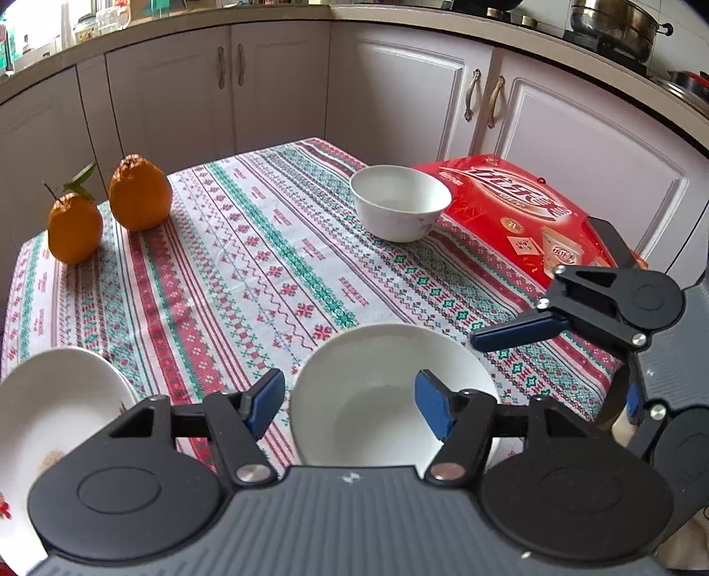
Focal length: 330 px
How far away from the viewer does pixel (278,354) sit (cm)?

~25.2 centimeters

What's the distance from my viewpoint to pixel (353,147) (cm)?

~112.7 centimeters

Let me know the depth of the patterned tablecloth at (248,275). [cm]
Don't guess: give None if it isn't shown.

~30.8 centimeters

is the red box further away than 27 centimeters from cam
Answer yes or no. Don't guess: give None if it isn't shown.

yes

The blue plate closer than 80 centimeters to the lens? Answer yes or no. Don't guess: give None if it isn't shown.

None

